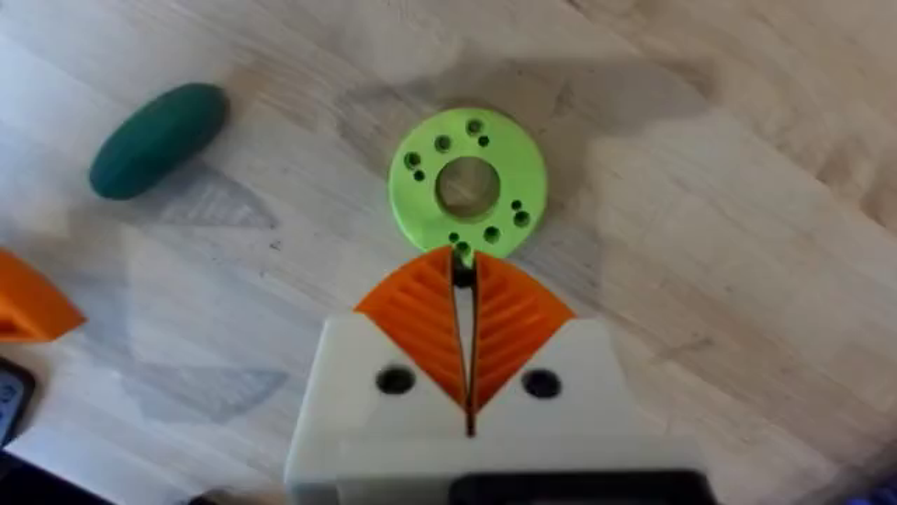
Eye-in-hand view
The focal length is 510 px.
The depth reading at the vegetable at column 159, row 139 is 26.7 cm.
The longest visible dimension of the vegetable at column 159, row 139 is 8.8 cm.
